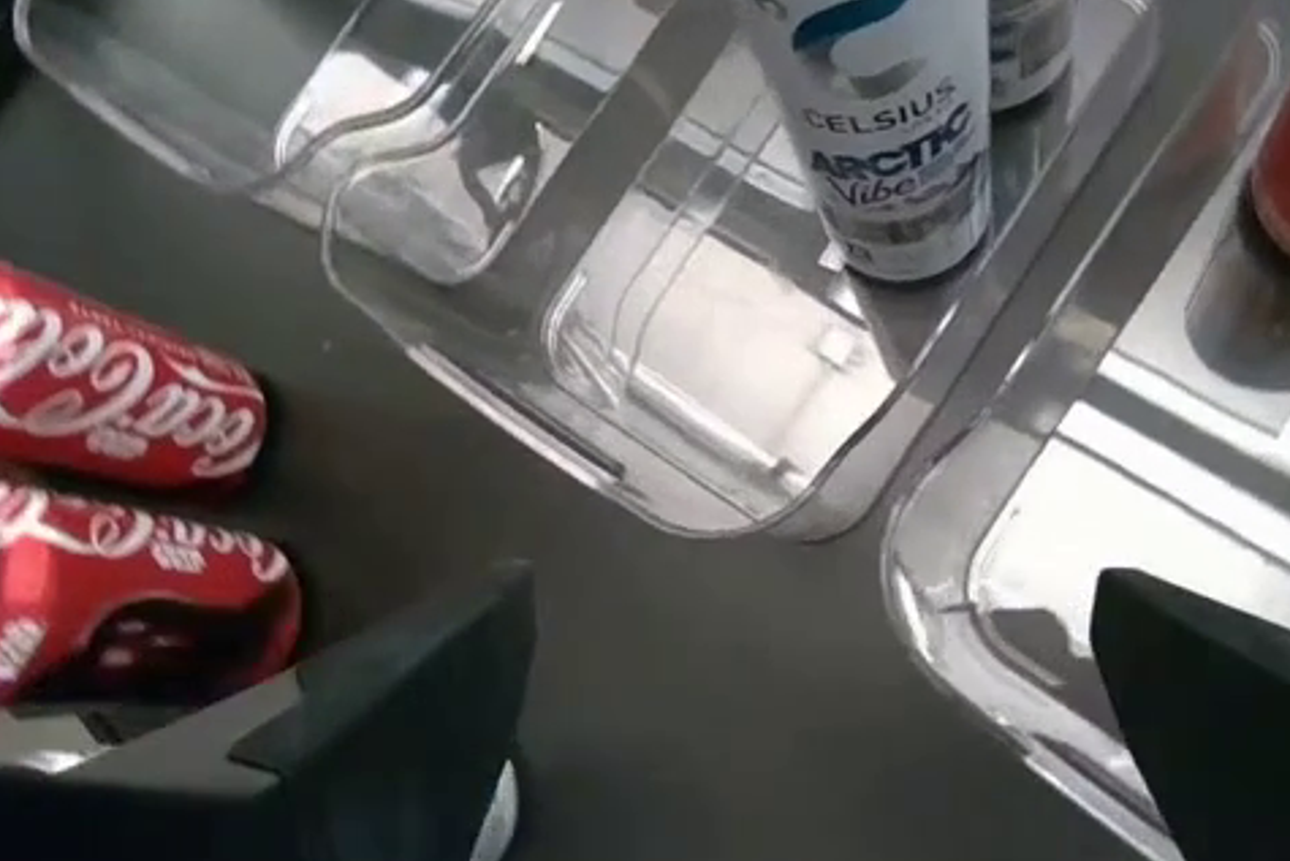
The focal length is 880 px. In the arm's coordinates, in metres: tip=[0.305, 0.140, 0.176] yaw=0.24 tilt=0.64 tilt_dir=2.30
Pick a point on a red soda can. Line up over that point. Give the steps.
Red soda can: pixel (44, 598)
Spot straight below the gripper: (956, 604)
Error right in the image: about -0.241 m
Error up in the image: about -0.001 m
Image right, in the arm's axes = (cos(yaw), sin(yaw)) = (cos(0.24), sin(0.24)) = (0.971, 0.238)
Image up, in the arm's axes = (-sin(yaw), cos(yaw)) = (-0.238, 0.971)
Move = error right * image right + error up * image up = -0.241 * (0.971, 0.238) + (-0.001) * (-0.238, 0.971) = (-0.234, -0.058) m
Goal = tip + move = (0.305, 0.140) + (-0.234, -0.058) = (0.071, 0.082) m
Length of the move = sqrt((-0.234)^2 + (-0.058)^2) = 0.241 m
Lined up before the move (within 0.02 m)? 0.241 >= 0.02, so no
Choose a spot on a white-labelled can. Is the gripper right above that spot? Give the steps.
White-labelled can: pixel (1017, 55)
Spot straight below the gripper: (956, 604)
Error right in the image: about 0.028 m
Error up in the image: about 0.171 m
Image right, in the arm's axes = (cos(yaw), sin(yaw)) = (cos(0.24), sin(0.24)) = (0.971, 0.238)
Image up, in the arm's axes = (-sin(yaw), cos(yaw)) = (-0.238, 0.971)
Move = error right * image right + error up * image up = 0.028 * (0.971, 0.238) + 0.171 * (-0.238, 0.971) = (-0.014, 0.173) m
Goal = tip + move = (0.305, 0.140) + (-0.014, 0.173) = (0.291, 0.313) m
Length of the move = sqrt((-0.014)^2 + 0.173^2) = 0.174 m
Lined up (within 0.02 m)? 0.174 >= 0.02, so no
